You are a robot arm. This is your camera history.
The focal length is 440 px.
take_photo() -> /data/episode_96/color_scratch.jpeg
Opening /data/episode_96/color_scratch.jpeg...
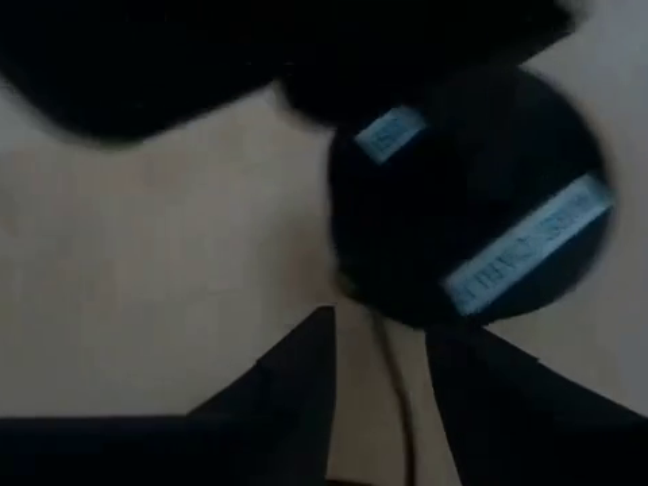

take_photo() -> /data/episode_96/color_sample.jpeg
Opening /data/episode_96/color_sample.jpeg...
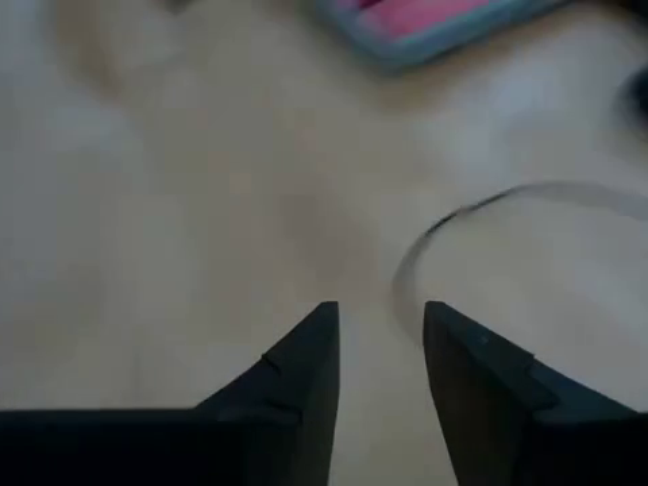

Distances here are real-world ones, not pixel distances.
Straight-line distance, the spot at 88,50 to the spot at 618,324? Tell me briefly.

About 352 millimetres.

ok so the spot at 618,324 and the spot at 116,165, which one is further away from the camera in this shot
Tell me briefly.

Probably the spot at 116,165.

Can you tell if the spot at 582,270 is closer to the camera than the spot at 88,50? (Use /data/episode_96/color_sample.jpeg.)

Yes.

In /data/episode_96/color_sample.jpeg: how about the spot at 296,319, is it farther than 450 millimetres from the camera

No.

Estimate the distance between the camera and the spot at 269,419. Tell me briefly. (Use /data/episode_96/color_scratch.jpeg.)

About 44 millimetres from the camera.

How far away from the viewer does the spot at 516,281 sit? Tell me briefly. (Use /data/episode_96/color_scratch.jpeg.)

Approximately 94 millimetres.

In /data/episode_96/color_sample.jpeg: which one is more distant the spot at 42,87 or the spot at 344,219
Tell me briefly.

That would be the spot at 42,87.

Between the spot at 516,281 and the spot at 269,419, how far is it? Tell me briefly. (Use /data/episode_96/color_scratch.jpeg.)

Straight line: 69 millimetres.

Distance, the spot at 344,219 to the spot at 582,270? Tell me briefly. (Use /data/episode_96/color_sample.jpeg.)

Somewhere around 116 millimetres.

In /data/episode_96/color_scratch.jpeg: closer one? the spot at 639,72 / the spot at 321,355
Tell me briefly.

It's the spot at 321,355.

